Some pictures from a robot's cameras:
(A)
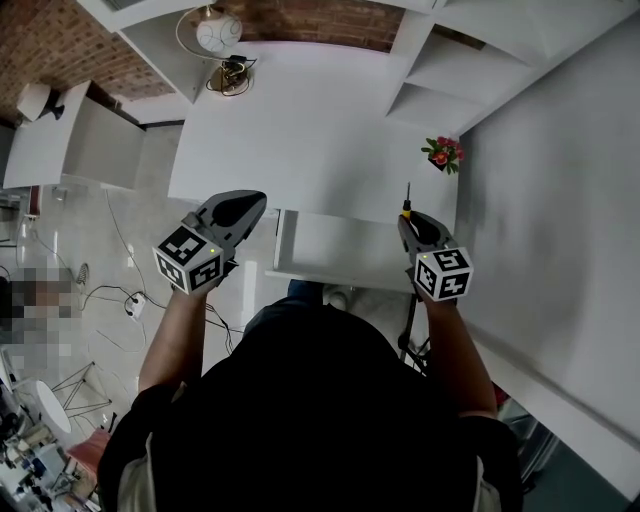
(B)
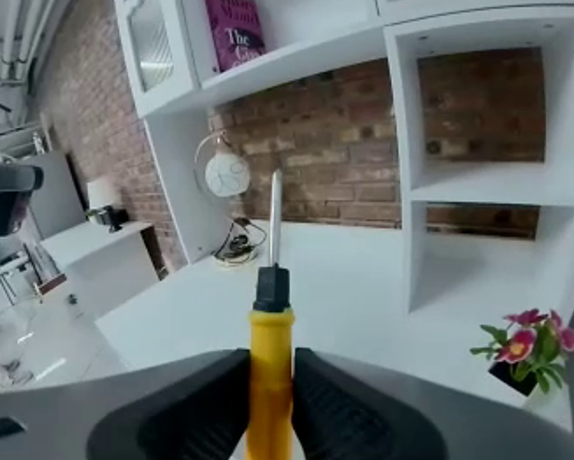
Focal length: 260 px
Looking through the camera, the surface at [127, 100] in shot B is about 1289 millimeters away.
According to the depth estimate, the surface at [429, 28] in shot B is 282 millimeters from the camera.
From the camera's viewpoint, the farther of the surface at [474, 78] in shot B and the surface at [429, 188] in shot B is the surface at [474, 78] in shot B.
